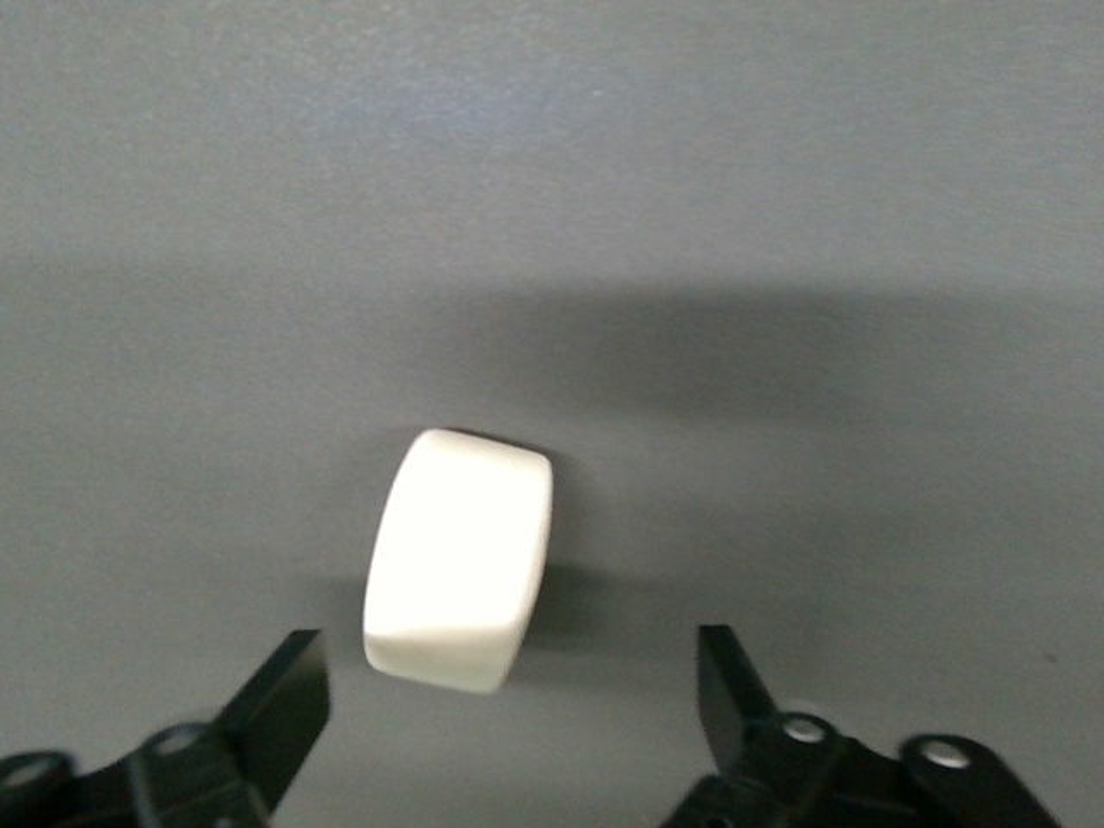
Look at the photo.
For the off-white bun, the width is 1.5 inches.
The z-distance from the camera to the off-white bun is 5.8 inches.
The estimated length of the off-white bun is 2.3 inches.
